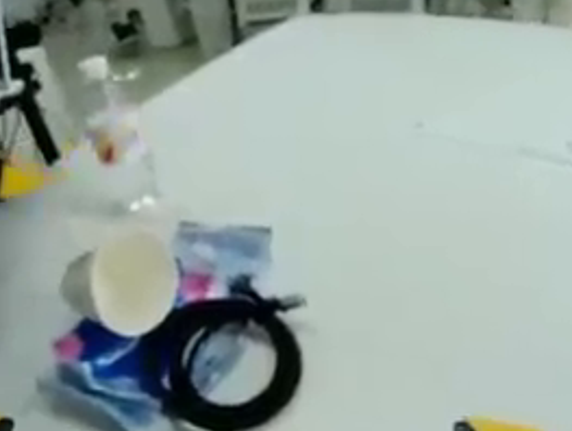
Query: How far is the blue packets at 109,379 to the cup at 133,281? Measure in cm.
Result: Just about 7.1 cm.
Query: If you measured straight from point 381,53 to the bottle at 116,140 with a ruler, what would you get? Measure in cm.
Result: Around 56.0 cm, point to point.
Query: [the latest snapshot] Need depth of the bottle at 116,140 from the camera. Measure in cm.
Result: Maybe 45.5 cm.
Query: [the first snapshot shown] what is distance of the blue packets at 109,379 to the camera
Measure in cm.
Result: Roughly 28.5 cm from the viewpoint.
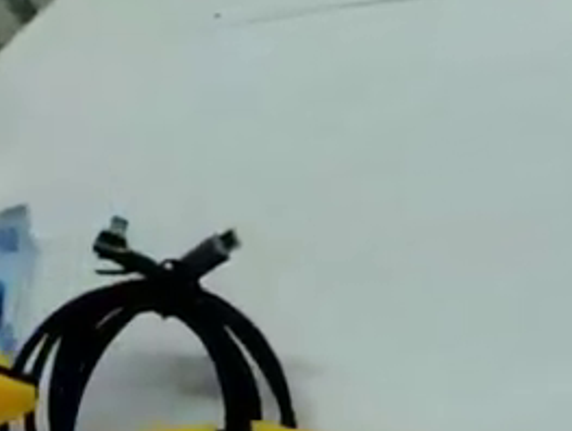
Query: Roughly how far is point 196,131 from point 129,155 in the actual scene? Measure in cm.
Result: I get 5.3 cm.
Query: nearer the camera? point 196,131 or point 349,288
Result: Closer: point 349,288
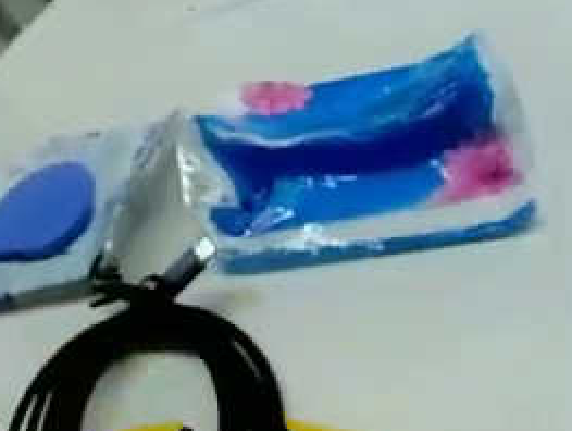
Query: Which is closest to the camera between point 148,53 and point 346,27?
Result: That would be point 346,27.
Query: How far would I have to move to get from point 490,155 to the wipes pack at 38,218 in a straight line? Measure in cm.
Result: Roughly 24.1 cm in a straight line.
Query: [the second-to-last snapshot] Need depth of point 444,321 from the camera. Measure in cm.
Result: 17.5 cm, roughly.
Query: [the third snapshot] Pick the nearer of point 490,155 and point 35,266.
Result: Point 490,155, it seems.
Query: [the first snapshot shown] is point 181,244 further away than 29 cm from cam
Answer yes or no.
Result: yes
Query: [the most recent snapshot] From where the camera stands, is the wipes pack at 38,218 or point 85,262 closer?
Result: Pretty sure it's point 85,262.
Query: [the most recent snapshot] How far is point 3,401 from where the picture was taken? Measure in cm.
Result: About 17.9 cm.
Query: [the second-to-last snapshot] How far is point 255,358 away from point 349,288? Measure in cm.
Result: About 6.0 cm, straight-line.
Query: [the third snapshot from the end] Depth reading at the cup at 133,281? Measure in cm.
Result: Approximately 29.6 cm.
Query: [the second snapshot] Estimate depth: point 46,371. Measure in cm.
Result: It's about 19.6 cm away.
